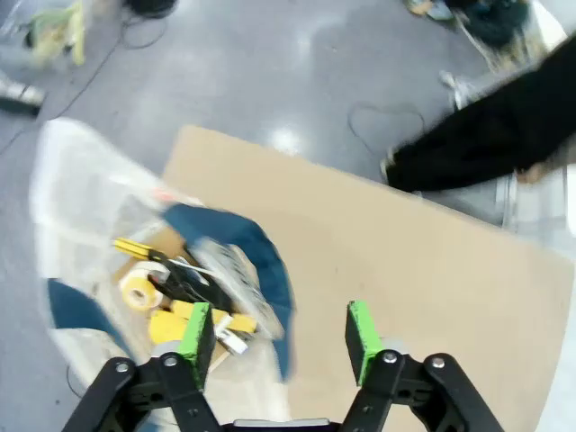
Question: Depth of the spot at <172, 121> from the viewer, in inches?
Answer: The z-distance from the camera to the spot at <172, 121> is 53.0 in.

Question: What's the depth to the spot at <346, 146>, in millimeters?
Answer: Measured from the camera, the spot at <346, 146> is 1505 mm away.

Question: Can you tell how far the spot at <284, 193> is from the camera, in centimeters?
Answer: The estimated depth of the spot at <284, 193> from the camera is 55.3 cm.

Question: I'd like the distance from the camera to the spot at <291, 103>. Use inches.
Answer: Measured from the camera, the spot at <291, 103> is 58.0 in away.

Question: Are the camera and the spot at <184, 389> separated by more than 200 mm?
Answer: No.

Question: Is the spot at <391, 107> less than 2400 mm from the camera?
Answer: Yes.

